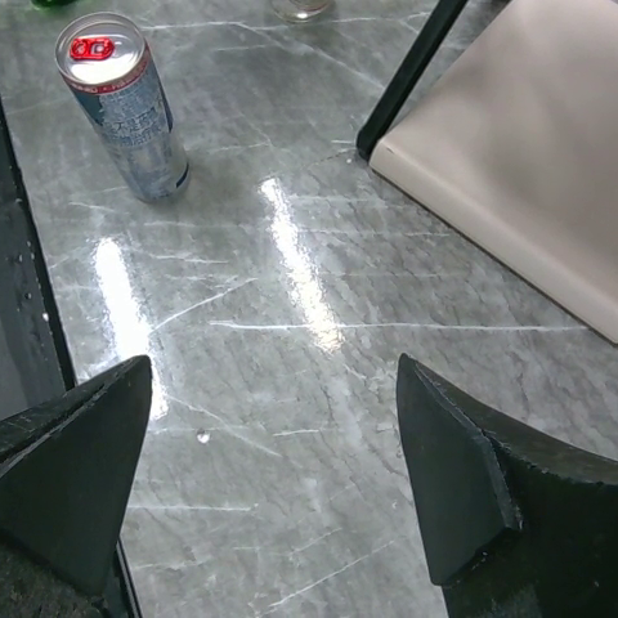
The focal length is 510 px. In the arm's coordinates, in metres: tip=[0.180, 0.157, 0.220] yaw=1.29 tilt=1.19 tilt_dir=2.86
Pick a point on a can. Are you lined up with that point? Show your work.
Can: pixel (103, 52)
Spot straight below the gripper: (286, 428)
Error right in the picture ≈ -0.102 m
Error up in the picture ≈ 0.198 m
Picture right, in the arm's axes = (cos(yaw), sin(yaw)) = (cos(1.29), sin(1.29)) = (0.277, 0.961)
Picture up, in the arm's axes = (-sin(yaw), cos(yaw)) = (-0.961, 0.277)
Move = error right · picture right + error up · picture up = -0.102 · (0.277, 0.961) + 0.198 · (-0.961, 0.277) = (-0.219, -0.043) m
Goal = tip + move = (0.180, 0.157) + (-0.219, -0.043) = (-0.039, 0.114) m
Length of the move = √((-0.219)² + (-0.043)²) = 0.223 m
Lined up (within 0.02 m)? 0.223 ≥ 0.02, so no
